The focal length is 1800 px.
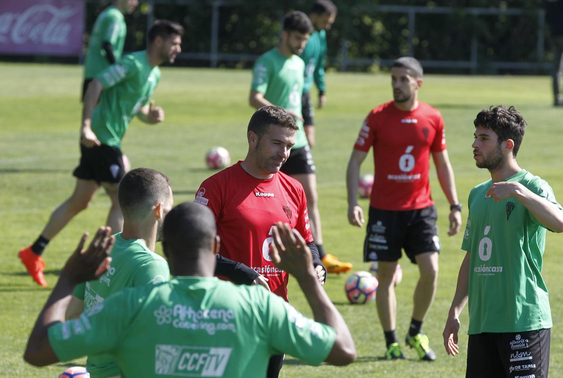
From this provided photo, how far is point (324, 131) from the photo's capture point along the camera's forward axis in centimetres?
4356

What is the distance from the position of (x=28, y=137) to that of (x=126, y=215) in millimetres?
31372

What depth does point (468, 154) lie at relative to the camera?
3787 cm

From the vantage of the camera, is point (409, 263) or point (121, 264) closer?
point (121, 264)

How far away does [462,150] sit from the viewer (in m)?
38.7

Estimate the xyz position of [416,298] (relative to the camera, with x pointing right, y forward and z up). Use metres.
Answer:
(1.14, 15.17, -0.92)

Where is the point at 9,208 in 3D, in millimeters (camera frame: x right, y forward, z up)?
(-3971, 26312, -280)

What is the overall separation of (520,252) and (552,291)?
9.02 metres

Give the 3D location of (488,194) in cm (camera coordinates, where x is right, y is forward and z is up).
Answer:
(118, 1028, -3)

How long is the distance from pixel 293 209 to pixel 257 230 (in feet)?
1.19

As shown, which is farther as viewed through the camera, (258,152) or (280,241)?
(258,152)

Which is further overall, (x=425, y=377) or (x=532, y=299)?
(x=425, y=377)

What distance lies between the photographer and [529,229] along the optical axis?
33.2 ft

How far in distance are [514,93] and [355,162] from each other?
154 ft

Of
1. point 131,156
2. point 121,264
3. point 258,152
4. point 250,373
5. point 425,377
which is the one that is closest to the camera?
point 250,373

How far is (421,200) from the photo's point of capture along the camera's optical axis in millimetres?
15648

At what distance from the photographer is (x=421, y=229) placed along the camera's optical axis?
607 inches

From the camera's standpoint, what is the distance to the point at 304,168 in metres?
20.9

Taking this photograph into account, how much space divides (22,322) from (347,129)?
28336 millimetres

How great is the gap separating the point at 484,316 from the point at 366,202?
18.5 meters

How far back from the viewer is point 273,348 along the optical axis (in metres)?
6.69

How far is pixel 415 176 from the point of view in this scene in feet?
51.3

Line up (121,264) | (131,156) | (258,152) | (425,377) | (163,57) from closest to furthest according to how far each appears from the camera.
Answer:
(121,264)
(258,152)
(425,377)
(163,57)
(131,156)
